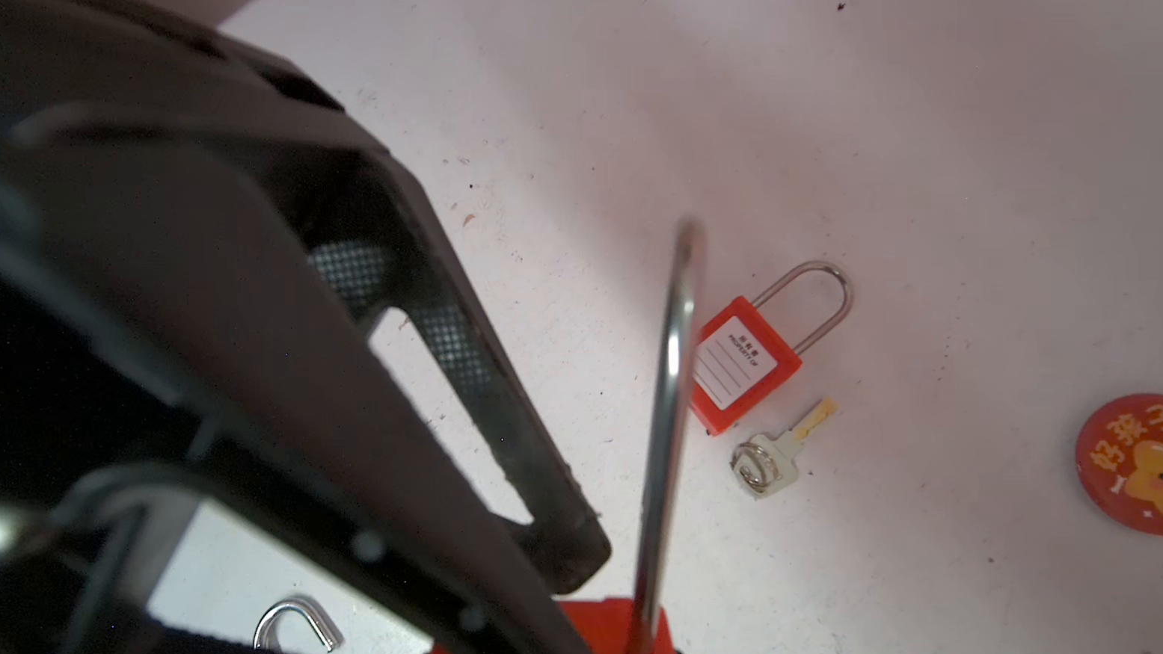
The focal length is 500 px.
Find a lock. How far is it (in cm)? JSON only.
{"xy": [749, 359], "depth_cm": 21.6}
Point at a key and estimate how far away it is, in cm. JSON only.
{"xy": [763, 458], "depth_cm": 22.3}
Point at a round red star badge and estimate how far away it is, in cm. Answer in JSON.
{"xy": [1133, 455], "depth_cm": 19.0}
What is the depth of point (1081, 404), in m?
0.202
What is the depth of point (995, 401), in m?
0.209
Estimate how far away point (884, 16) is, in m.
0.249
